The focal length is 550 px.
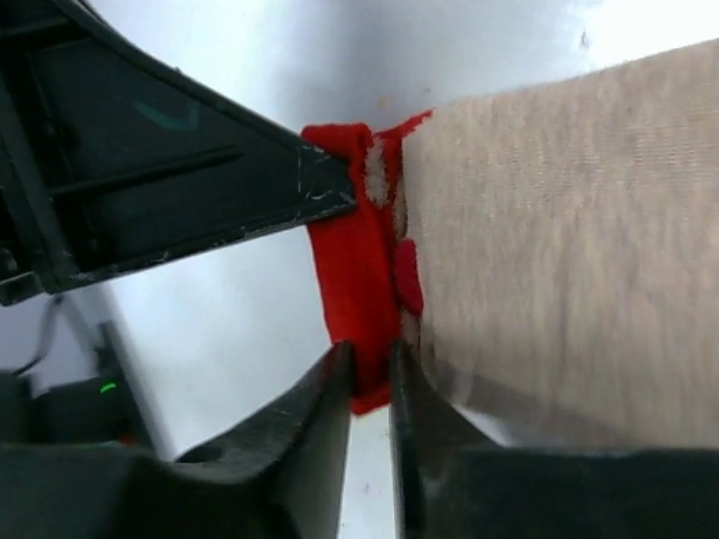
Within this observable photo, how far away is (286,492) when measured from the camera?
63 millimetres

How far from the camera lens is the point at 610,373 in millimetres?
113

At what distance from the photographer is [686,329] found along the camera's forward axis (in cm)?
9.9

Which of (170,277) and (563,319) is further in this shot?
(170,277)

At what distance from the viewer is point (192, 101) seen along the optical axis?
148 millimetres

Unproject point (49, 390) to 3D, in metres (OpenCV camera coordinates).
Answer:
(-0.277, 0.108, 0.494)

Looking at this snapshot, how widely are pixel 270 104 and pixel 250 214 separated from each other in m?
0.097

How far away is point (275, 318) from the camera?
24.9cm

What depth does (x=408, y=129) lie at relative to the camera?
0.520 ft

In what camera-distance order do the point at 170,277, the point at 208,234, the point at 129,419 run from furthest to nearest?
1. the point at 129,419
2. the point at 170,277
3. the point at 208,234

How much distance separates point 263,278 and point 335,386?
15.1 centimetres

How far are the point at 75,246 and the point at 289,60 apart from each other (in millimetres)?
117

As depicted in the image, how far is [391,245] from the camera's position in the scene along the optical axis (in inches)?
6.42

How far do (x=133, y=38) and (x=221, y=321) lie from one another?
24.0cm

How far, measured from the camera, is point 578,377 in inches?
4.70

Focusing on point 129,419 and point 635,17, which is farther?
point 129,419

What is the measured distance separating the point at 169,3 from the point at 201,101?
232 millimetres

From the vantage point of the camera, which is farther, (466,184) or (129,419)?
(129,419)

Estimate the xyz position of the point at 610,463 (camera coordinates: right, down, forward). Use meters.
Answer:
(0.015, 0.012, 0.032)

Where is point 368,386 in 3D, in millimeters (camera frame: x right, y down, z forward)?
(3, 34, 158)

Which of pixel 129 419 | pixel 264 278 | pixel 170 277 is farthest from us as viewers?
pixel 129 419

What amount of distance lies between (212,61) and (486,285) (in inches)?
8.39

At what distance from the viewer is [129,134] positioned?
0.147 metres
